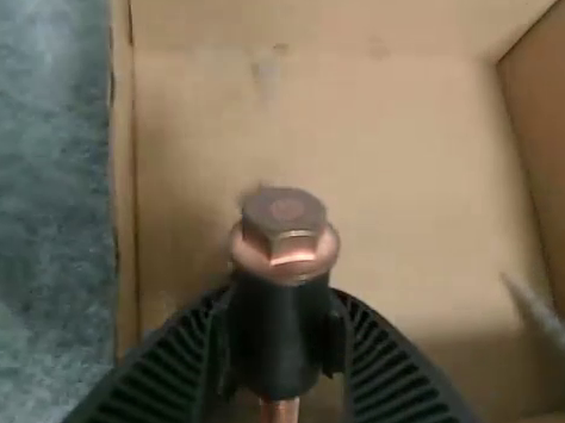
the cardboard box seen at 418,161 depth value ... 21.2 centimetres
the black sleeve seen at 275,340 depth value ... 10.4 centimetres
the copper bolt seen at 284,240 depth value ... 9.4 centimetres
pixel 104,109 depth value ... 19.7 centimetres
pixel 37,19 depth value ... 20.3 centimetres
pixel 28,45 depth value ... 19.9 centimetres
